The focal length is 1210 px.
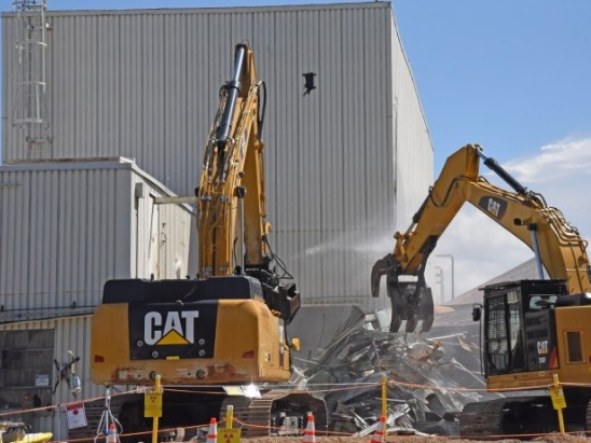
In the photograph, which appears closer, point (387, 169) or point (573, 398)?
point (573, 398)

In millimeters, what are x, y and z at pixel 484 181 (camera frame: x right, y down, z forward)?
(4122, -869, 26287)

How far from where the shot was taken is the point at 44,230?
31.4m

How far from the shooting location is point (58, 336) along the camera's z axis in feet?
99.8

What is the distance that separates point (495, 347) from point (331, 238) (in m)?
17.1

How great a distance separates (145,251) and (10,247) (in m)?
3.47

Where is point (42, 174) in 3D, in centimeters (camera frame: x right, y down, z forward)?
(-654, -123, 3155)

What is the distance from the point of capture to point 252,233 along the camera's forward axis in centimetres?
2535

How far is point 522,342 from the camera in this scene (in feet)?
71.9

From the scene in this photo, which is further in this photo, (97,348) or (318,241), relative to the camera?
(318,241)

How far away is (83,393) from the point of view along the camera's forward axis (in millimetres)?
30015

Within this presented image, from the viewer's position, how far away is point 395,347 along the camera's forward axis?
107 feet

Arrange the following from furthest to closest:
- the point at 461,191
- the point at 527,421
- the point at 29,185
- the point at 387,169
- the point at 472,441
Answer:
the point at 387,169 > the point at 29,185 > the point at 461,191 > the point at 527,421 > the point at 472,441

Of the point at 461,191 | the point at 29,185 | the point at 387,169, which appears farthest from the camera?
the point at 387,169

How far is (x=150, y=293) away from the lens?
785 inches

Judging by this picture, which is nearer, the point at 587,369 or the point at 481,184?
the point at 587,369

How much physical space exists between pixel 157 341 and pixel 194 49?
22574 mm

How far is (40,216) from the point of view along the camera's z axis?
31.5m

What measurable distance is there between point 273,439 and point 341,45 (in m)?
24.1

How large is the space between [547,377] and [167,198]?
14.8m

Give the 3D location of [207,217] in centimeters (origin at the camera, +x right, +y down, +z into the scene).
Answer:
(-154, -8, 2132)

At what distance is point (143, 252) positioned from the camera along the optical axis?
105ft

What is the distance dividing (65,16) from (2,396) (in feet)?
51.8
